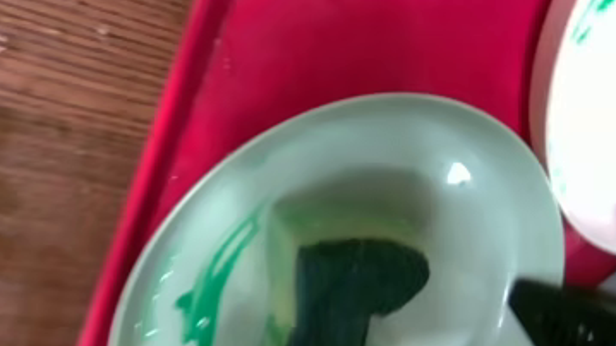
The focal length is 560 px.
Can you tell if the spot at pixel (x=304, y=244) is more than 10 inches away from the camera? No.
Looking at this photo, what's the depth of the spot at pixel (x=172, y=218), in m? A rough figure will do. Roughly 0.18 metres.
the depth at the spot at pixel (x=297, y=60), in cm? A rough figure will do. Roughly 19 centimetres.
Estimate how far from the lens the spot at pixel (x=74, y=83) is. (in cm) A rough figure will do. Roughly 16 centimetres.
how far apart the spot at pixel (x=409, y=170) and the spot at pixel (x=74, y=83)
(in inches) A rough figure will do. Roughly 5 inches.
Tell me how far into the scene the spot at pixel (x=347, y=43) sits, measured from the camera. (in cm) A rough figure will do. Roughly 19 centimetres.
